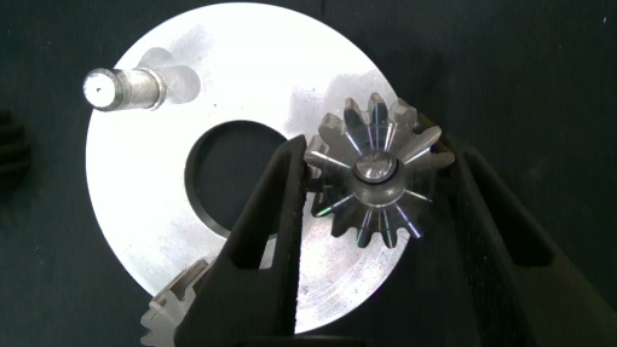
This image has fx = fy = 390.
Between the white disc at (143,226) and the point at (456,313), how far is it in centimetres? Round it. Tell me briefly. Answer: About 14 cm, straight-line.
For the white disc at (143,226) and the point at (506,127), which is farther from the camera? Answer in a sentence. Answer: The white disc at (143,226) lies farther out.
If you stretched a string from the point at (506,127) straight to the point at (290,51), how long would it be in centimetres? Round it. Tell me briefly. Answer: 9 cm
